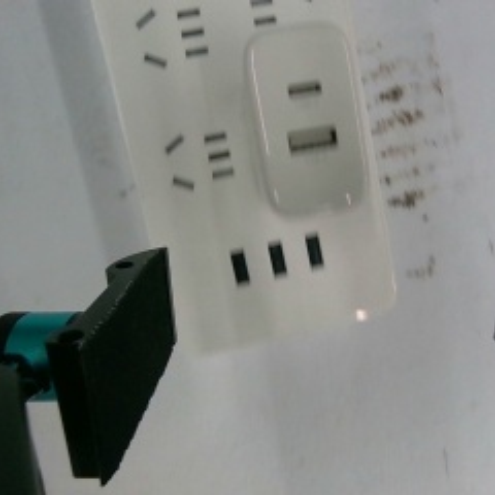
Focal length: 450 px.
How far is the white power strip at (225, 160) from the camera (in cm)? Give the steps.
Physical span ~ 8.2 cm
Endpoints: (136, 178), (367, 132)
Span in pixels = sqrt((367 - 136)**2 + (178 - 132)**2) = 236 px
Distance from the camera = focal length * physical span / span in pixels = 450 * 8.2 / 236 = 15.6 cm
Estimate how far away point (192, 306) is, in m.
0.16
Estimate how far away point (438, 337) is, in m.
0.20
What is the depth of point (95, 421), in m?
0.07
